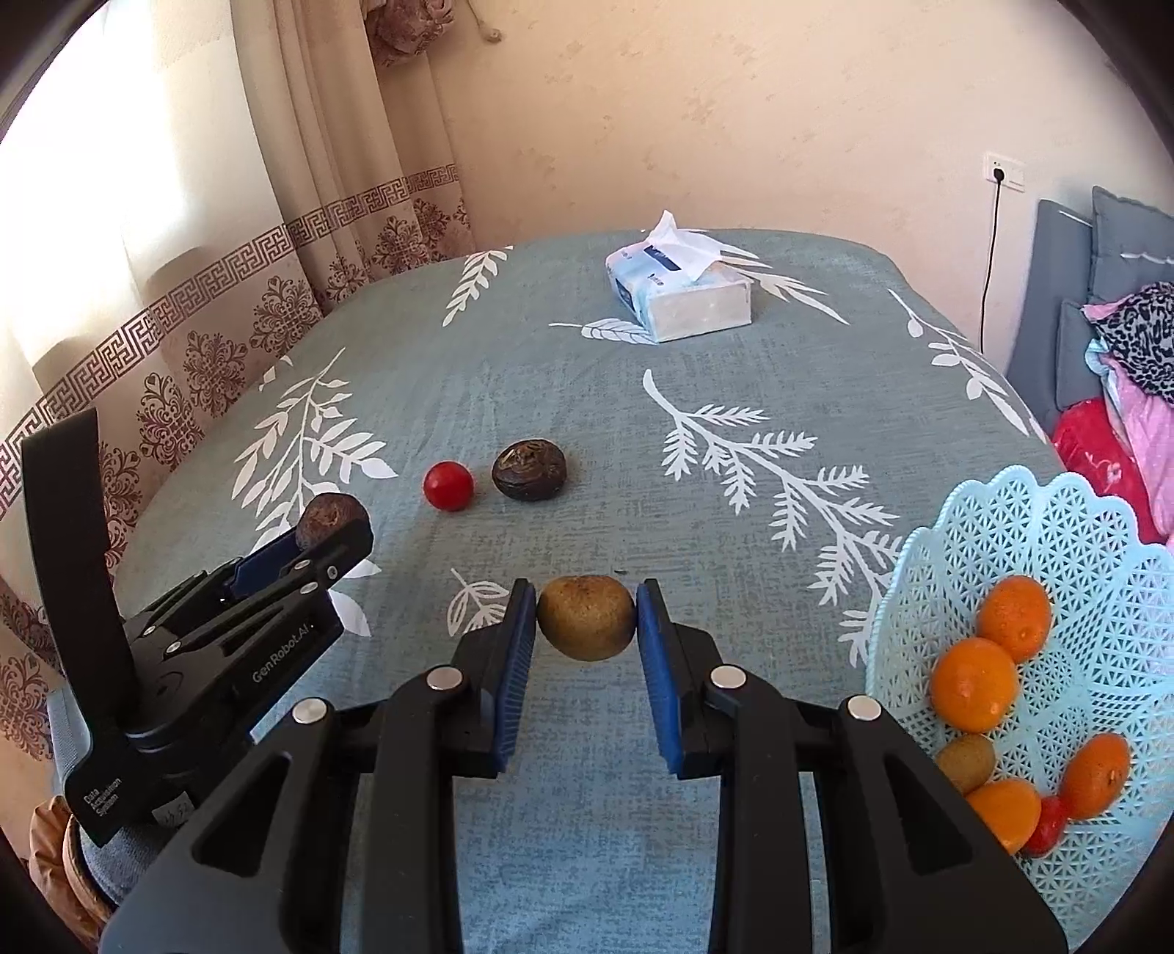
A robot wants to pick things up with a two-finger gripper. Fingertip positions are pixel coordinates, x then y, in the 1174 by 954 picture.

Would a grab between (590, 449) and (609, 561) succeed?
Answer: No

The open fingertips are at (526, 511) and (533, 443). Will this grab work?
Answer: Yes

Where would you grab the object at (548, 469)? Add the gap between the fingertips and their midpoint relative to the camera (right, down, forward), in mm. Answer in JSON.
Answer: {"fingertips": [[545, 428], [545, 527]], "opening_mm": 79, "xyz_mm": [-21, -5, 258]}

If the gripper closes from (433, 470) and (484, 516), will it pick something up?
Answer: Yes

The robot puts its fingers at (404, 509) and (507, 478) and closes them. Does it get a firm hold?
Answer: No

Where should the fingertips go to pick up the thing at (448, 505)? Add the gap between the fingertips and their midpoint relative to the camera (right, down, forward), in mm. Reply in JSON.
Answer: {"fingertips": [[452, 539], [456, 456]], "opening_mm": 68, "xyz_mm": [-76, 7, 260]}

